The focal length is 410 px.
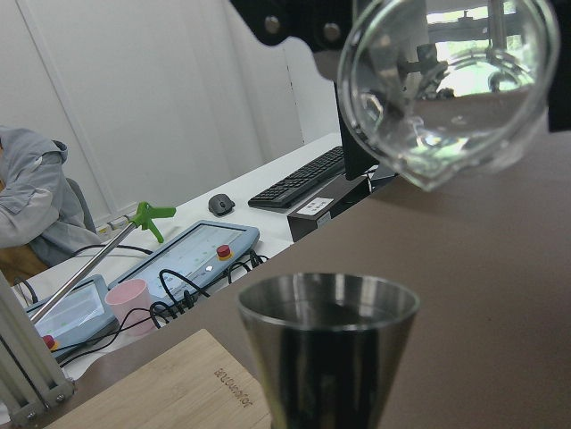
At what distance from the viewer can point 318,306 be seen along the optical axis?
0.135m

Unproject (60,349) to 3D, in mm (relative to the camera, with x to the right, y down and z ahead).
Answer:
(-392, 229, 718)

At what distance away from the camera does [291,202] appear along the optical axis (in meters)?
1.122

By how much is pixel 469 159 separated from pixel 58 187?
1.277 metres

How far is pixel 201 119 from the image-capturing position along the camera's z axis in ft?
8.649

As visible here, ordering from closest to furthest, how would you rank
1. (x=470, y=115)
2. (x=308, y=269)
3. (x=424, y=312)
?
1. (x=470, y=115)
2. (x=424, y=312)
3. (x=308, y=269)

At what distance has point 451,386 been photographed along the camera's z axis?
0.401 metres

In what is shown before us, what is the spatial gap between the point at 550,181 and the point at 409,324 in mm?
744

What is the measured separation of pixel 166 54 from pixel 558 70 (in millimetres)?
2612

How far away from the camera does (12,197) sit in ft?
3.493

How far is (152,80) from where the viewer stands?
2408mm

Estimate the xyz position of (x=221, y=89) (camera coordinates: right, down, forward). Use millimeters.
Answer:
(-392, -774, 2534)

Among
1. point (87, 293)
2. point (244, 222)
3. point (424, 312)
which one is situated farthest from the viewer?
point (244, 222)

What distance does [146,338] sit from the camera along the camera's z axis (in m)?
0.569

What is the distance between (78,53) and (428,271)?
2227mm

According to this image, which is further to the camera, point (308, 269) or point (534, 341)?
point (308, 269)

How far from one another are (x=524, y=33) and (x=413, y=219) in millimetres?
633

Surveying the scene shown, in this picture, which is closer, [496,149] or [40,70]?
[496,149]

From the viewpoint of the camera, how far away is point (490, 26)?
0.093 meters

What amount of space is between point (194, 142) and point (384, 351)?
2667 millimetres

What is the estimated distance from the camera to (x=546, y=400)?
365 mm

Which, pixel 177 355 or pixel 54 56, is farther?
pixel 54 56

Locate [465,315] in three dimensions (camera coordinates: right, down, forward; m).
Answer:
(0.207, 0.114, 0.480)
